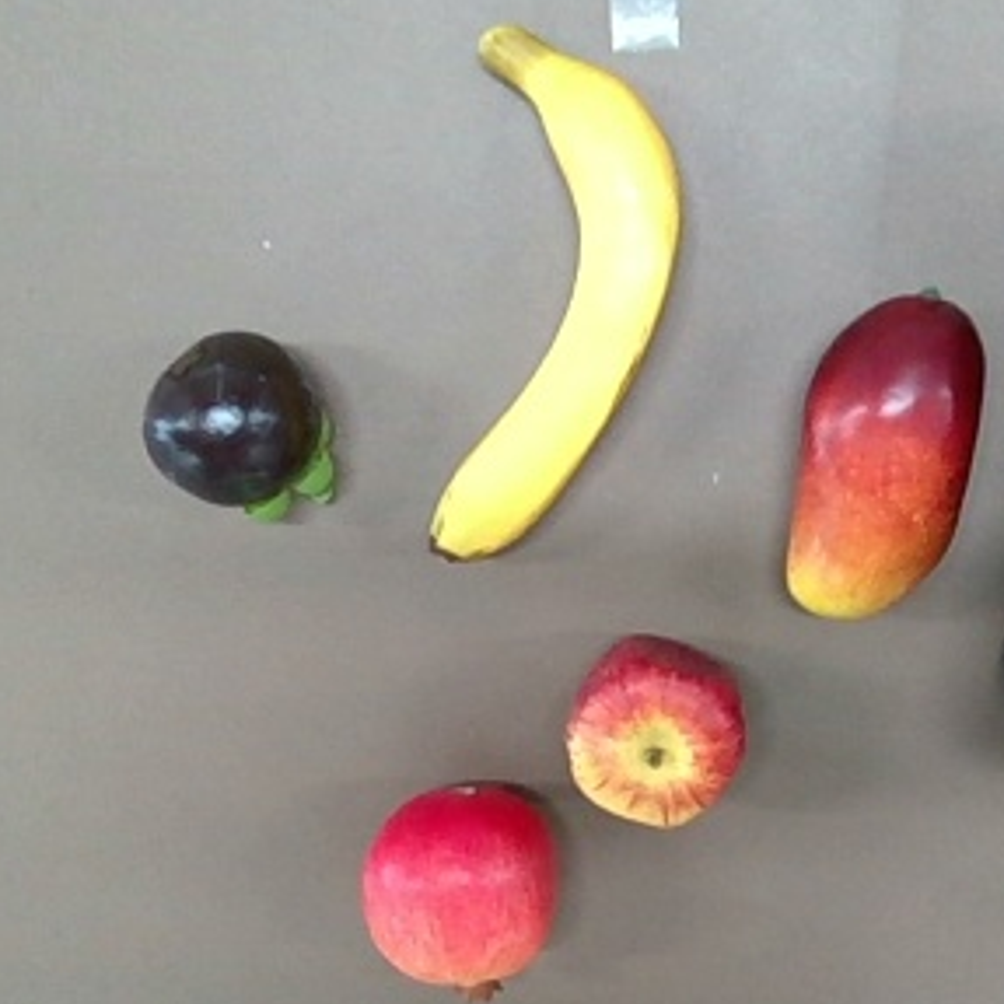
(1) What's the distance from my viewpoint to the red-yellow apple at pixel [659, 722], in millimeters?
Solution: Looks like 492 millimeters.
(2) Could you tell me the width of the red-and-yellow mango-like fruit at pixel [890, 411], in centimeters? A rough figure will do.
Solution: That'd be about 6 centimeters.
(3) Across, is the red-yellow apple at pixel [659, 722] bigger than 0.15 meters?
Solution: No
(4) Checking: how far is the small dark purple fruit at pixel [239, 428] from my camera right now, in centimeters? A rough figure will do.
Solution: Approximately 47 centimeters.
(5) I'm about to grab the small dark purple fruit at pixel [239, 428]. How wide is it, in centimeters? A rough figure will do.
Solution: 6 centimeters, roughly.
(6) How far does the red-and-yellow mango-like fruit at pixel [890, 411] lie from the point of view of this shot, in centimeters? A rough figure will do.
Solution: That's 47 centimeters.
